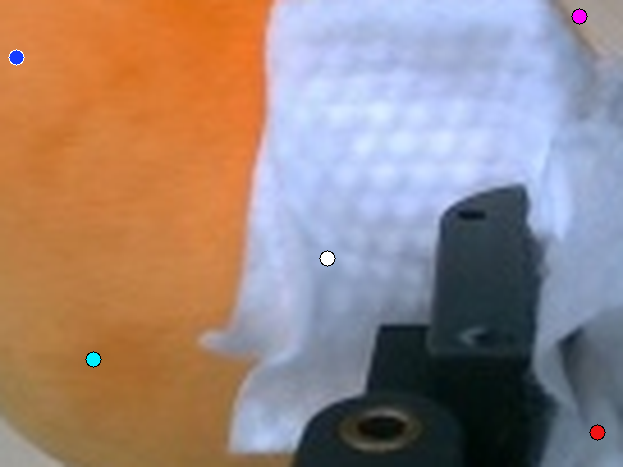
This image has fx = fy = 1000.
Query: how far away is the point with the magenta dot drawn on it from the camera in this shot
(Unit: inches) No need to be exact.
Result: roughly 10 inches
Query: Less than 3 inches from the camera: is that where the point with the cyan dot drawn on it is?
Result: no
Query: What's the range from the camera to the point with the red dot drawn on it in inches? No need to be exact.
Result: roughly 3 inches
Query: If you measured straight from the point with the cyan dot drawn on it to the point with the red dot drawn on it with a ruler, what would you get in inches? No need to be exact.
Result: roughly 3 inches
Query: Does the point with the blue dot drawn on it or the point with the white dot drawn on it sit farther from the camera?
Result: the point with the blue dot drawn on it
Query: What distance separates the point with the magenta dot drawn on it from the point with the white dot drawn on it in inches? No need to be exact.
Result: roughly 7 inches
